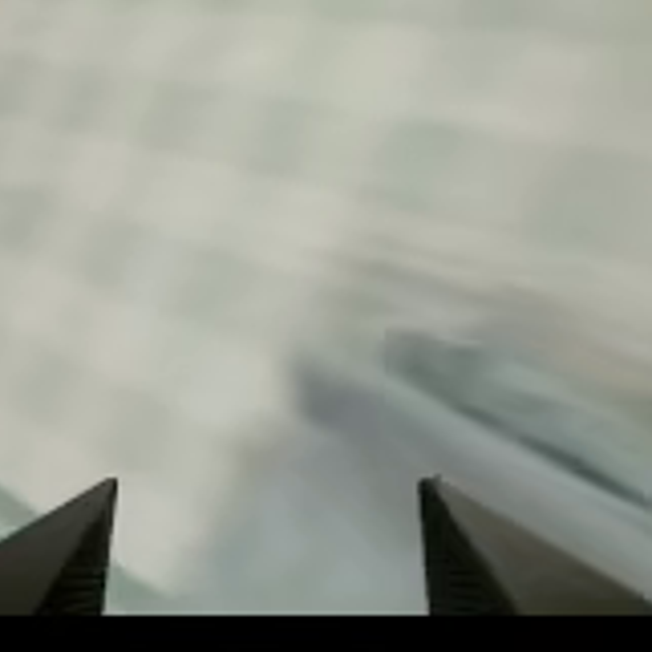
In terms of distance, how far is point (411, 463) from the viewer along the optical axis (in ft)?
1.15

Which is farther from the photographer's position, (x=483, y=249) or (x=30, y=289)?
(x=30, y=289)

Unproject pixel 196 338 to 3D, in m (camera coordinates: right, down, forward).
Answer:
(-0.059, 0.006, 0.420)

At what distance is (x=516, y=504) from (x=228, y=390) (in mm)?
137

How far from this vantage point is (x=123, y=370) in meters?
0.44

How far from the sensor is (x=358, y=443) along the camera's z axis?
1.199ft

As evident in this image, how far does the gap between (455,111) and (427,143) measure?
0.054 feet

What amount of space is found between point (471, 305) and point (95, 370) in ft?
0.65

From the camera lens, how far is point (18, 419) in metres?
0.47

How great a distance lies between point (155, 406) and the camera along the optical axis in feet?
1.40

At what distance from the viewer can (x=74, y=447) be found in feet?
1.47

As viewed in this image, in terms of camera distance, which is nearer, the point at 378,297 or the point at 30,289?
the point at 378,297

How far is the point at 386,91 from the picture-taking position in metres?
0.39

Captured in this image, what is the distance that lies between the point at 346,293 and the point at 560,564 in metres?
0.24

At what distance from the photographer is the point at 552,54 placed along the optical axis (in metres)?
0.35

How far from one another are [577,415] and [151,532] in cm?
19.5

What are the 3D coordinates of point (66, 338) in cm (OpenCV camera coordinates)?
(-13.3, 0.6, 46.8)

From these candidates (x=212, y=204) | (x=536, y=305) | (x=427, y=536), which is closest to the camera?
(x=427, y=536)

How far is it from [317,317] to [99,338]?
129 millimetres

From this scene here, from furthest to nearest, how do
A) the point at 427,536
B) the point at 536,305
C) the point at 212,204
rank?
the point at 212,204 > the point at 536,305 > the point at 427,536

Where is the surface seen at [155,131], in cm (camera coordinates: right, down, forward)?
(-8.6, -9.8, 46.3)

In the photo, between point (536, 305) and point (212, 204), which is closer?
point (536, 305)

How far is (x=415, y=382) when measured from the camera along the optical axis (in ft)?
1.17
